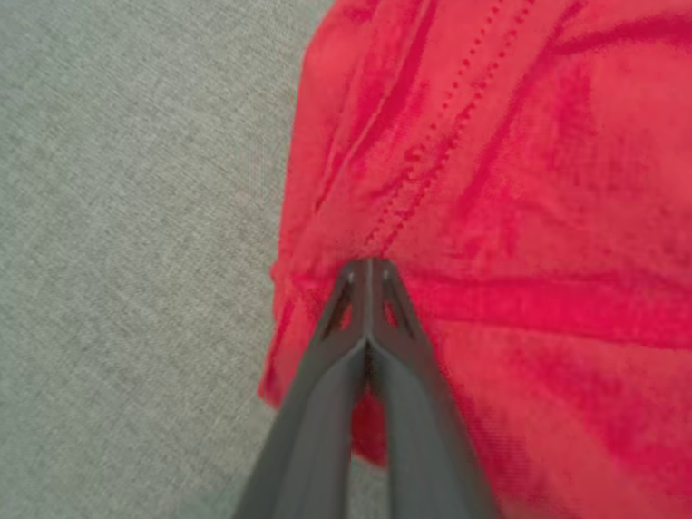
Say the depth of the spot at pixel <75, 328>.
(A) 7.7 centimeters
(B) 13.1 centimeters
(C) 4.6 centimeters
B
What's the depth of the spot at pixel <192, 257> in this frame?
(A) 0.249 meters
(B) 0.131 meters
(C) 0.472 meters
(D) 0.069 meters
B
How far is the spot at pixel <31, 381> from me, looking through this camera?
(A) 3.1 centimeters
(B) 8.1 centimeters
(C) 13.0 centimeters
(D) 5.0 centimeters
C
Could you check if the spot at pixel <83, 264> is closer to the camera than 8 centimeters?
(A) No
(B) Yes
A
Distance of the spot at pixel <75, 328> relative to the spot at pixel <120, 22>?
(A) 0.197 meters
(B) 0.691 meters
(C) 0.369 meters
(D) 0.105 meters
D
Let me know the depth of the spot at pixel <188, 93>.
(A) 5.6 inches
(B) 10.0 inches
A
